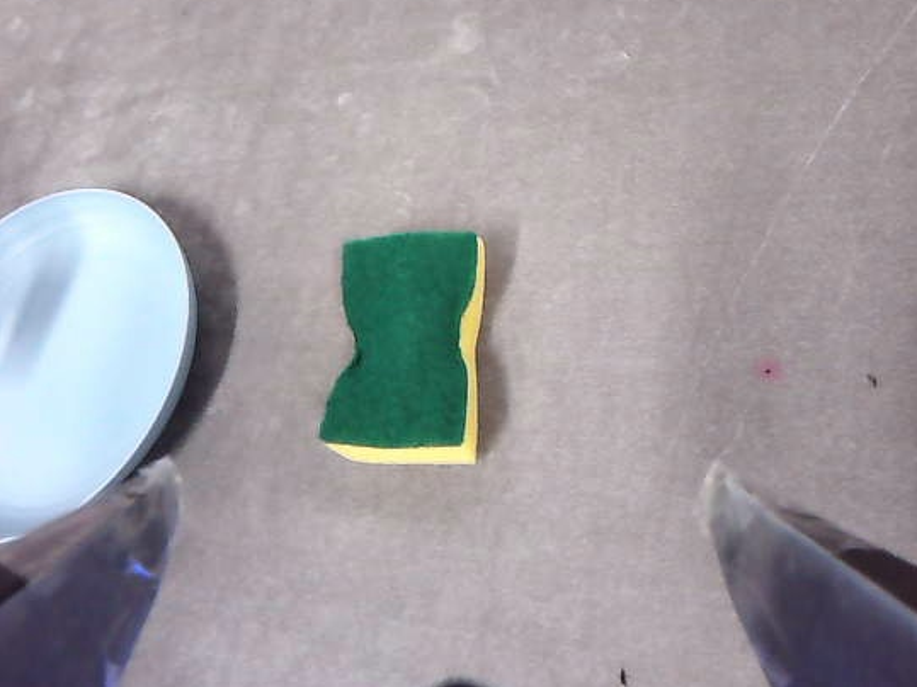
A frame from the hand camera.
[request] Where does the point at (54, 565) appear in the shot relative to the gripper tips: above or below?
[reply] Below.
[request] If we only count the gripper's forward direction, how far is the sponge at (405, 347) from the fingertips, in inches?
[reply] Roughly 7.6 inches.
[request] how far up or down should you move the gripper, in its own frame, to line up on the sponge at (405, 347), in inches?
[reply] Down: 2.0 inches.
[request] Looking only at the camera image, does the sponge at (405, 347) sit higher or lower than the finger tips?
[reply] Higher.
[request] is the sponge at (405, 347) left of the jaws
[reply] Yes
